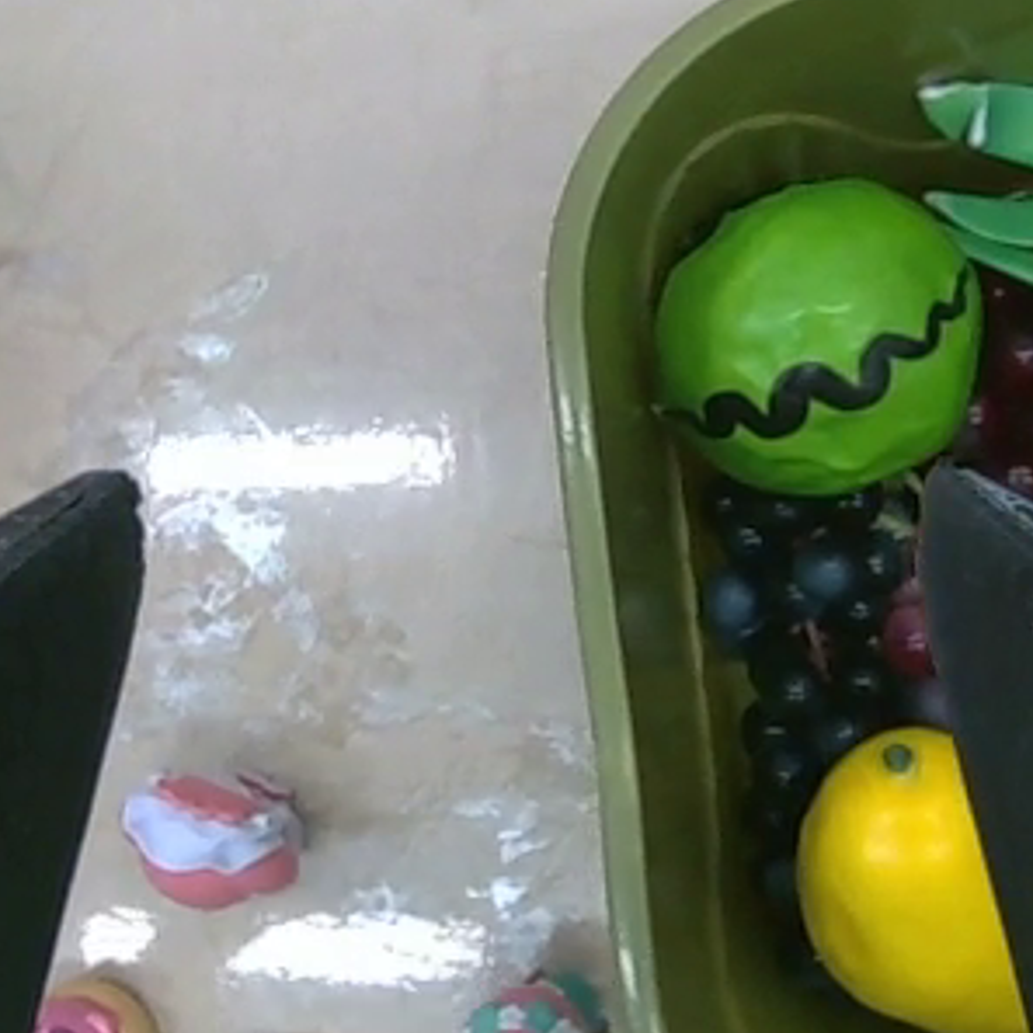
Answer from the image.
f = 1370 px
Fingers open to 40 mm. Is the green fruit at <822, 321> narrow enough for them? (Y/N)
N
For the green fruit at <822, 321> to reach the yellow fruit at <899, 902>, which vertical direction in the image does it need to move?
down
